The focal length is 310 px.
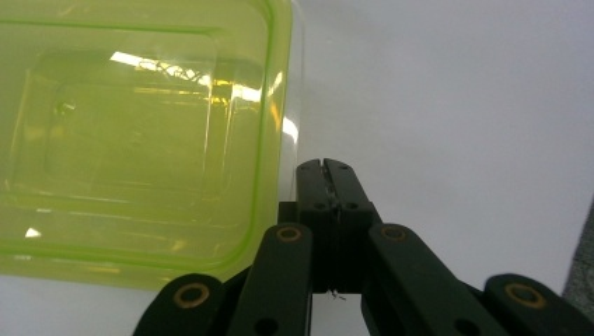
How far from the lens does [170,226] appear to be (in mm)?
170

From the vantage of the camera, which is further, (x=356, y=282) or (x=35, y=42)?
(x=35, y=42)

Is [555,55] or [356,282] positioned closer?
[356,282]

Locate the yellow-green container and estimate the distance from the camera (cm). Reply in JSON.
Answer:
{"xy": [140, 140], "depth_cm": 16.5}

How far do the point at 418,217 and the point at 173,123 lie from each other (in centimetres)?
14.2

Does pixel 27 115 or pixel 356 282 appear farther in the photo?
pixel 27 115

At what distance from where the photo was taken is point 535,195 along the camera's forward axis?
0.163 meters

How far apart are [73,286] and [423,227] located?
0.633 feet

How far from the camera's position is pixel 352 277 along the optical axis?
79 millimetres

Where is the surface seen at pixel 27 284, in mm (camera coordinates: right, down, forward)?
(-146, 63, 165)

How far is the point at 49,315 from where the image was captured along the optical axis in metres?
0.162

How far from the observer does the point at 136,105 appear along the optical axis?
6.52 inches

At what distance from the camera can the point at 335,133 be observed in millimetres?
167

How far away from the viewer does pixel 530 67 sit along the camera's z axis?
0.168 metres

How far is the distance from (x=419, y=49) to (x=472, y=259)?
0.388ft

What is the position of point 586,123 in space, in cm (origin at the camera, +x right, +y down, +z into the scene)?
(15.8, -2.4, 16.5)

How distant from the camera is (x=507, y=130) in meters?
0.166
